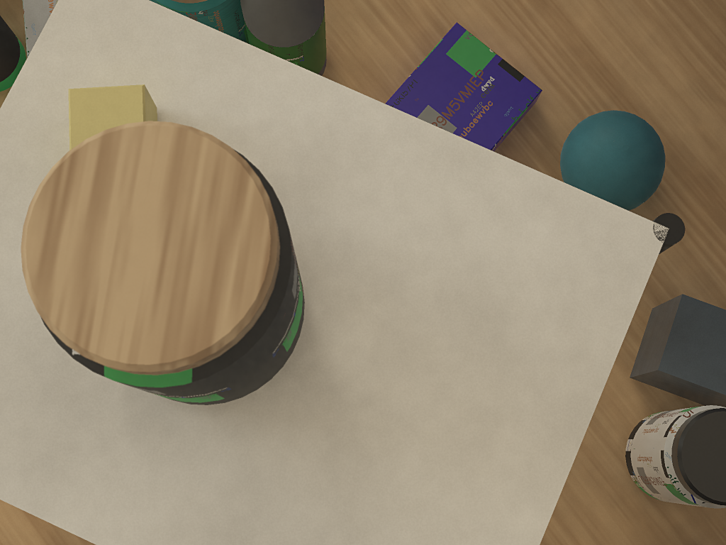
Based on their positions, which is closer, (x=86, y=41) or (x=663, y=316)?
(x=86, y=41)

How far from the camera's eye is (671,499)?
0.678 metres

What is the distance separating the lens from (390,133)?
1.527ft

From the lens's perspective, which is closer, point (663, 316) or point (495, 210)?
point (495, 210)

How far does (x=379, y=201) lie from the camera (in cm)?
46.0

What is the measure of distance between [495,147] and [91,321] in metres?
0.487

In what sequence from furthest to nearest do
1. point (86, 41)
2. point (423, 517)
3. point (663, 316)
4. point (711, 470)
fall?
point (663, 316) > point (711, 470) > point (86, 41) > point (423, 517)

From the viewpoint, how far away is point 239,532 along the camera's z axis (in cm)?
43.5

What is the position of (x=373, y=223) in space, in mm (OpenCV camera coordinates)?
(4, -21, 458)

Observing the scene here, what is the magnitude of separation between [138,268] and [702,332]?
0.469 m

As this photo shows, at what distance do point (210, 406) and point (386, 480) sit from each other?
0.262ft

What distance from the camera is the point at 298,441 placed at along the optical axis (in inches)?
17.39

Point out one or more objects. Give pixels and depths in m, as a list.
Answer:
- jar (164,263): 0.312 m
- ball (614,158): 0.699 m

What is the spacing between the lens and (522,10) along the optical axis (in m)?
0.790

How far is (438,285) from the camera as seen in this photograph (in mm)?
454

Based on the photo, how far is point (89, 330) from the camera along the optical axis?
1.012 ft

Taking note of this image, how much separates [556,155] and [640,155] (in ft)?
0.273

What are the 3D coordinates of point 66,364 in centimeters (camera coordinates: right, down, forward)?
(-12.5, 3.9, 44.5)
